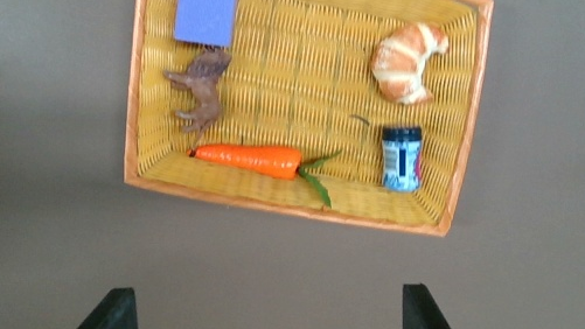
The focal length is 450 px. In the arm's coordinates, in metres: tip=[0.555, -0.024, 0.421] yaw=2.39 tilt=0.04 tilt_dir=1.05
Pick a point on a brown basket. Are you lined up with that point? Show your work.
Brown basket: pixel (313, 20)
Going straight down, the gripper lands at: (287, 124)
Gap right in the picture ≈ 0.035 m
Gap up in the picture ≈ 0.130 m
Picture right, in the arm's axes = (cos(yaw), sin(yaw)) = (cos(2.39), sin(2.39)) = (-0.731, 0.683)
Picture up, in the arm's axes = (-sin(yaw), cos(yaw)) = (-0.683, -0.731)
Move = gap right × picture right + gap up × picture up = 0.035 × (-0.731, 0.683) + 0.130 × (-0.683, -0.731) = (-0.114, -0.071) m
New position = tip + move = (0.555, -0.024) + (-0.114, -0.071) = (0.441, -0.095) m
Length of the move = √((-0.114)² + (-0.071)²) = 0.134 m
Lined up (within 0.02 m)? 0.134 ≥ 0.02, so no
